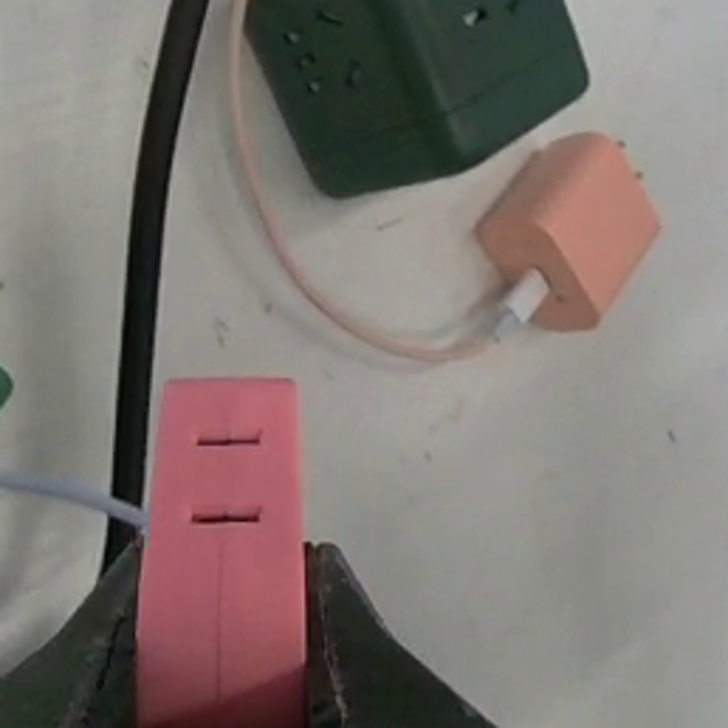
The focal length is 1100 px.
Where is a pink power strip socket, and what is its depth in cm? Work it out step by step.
Position in the image: (218, 622)
Endpoints: (136, 680), (303, 680)
Span in pixels = 303 - 136 = 167 px
Actual span ~ 1.5 cm
Depth = focal length * actual span / span in pixels = 1100 * 1.5 / 167 = 9.9 cm
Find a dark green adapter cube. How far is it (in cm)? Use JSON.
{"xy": [413, 43], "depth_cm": 24.2}
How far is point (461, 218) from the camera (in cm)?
32.1
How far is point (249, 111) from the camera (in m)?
0.28
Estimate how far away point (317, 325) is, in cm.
29.1
